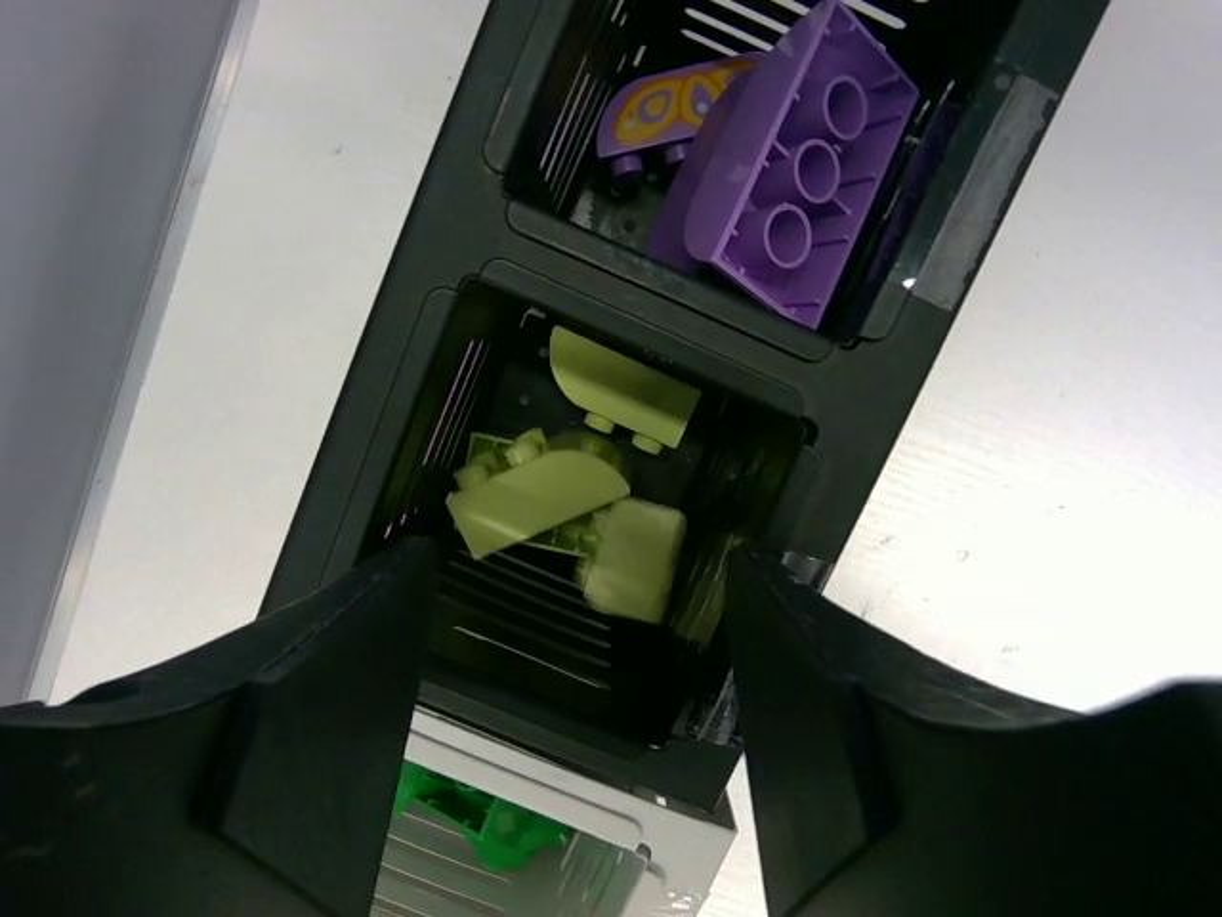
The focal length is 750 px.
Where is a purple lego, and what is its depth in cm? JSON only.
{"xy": [774, 190], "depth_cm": 15.8}
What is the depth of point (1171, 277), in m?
0.27
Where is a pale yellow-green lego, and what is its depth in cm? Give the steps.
Position in the image: (621, 392)
Edge pixels: (550, 365), (687, 427)
Span in pixels = sqrt((687 - 550)^2 + (427 - 365)^2) = 150 px
Actual span ≈ 4.4 cm
Distance from the camera = focal length * actual span / span in pixels = 750 * 4.4 / 150 = 22.0 cm
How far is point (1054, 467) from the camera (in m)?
0.28
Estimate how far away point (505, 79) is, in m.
0.14
